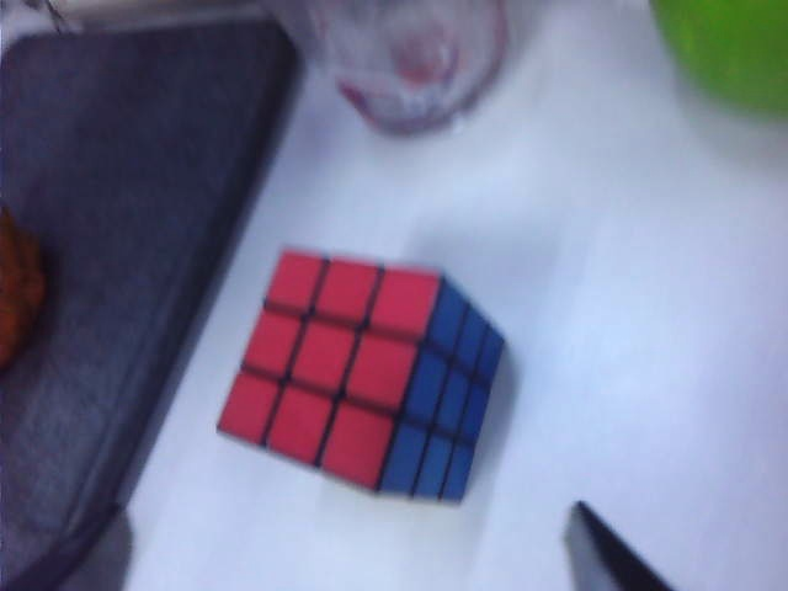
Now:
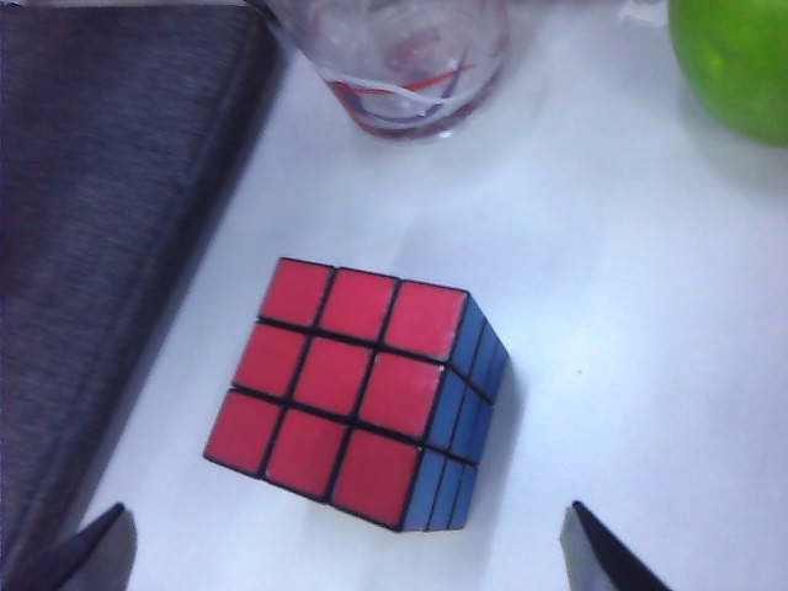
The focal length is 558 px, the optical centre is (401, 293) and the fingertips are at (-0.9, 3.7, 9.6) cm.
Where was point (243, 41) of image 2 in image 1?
[264, 53]
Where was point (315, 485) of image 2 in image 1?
[308, 452]
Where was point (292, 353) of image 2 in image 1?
[290, 336]
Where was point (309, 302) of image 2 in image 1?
[306, 291]
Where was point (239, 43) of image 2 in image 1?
[261, 55]
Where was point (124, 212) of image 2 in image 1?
[162, 215]
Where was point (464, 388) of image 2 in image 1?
[448, 367]
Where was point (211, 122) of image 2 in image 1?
[237, 130]
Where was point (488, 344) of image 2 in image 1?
[474, 327]
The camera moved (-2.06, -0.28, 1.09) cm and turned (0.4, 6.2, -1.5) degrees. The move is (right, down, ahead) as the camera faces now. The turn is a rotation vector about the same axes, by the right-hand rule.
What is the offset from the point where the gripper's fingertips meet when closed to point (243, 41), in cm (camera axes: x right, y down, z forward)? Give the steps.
Match in image 1: (264, 53)
Lens distortion: small
Corrected for the turn = (264, 53) rotated by (-0.4, -6.2, 1.5) degrees = (205, 45)
Disparity in x = 205 - 243 = -38 px
Pixels from centre = 205 - 401 = -196 px
Depth = (focal length × move right - pixels from centre × move ahead) / disparity = (558 × (-2.06) - (-196) × 1.09) / (-38) = (-1149.48 - (-213.64)) / (-38) = -935.84 / (-38) = 24.6 cm
Right of the camera = (x - centre x) × depth / focal length = (243 - 401) × 24.6 / 558 = -7.0 cm
Down from the camera = (y - centre y) × depth / focal length = (41 - 293) × 24.6 / 558 = -11.1 cm
Offset = (right, down, depth) - fingertips = (-7.0, -11.1, 24.6) - (-0.9, 3.7, 9.6) = (-6.1, -14.8, 15.0) cm
Between the fingers? no
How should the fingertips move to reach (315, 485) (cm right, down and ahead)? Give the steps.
Match in image 1: (308, 452)
Lens distortion: small
Corrected for the turn = (308, 452) rotated by (-0.4, -6.2, 1.5) degrees = (240, 457)
Disparity in x = 240 - 315 = -75 px
Pixels from centre = 240 - 401 = -161 px
Depth = (focal length × move right - pixels from centre × move ahead) / disparity = (558 × (-2.06) - (-161) × 1.09) / (-75) = (-1149.48 - (-175.49)) / (-75) = -973.99 / (-75) = 13.0 cm
Right of the camera = (x - centre x) × depth / focal length = (315 - 401) × 13.0 / 558 = -2.0 cm
Down from the camera = (y - centre y) × depth / focal length = (485 - 293) × 13.0 / 558 = 4.5 cm
Offset = (right, down, depth) - fingertips = (-2.0, 4.5, 13.0) - (-0.9, 3.7, 9.6) = (-1.1, 0.8, 3.4) cm
Between the fingers? no
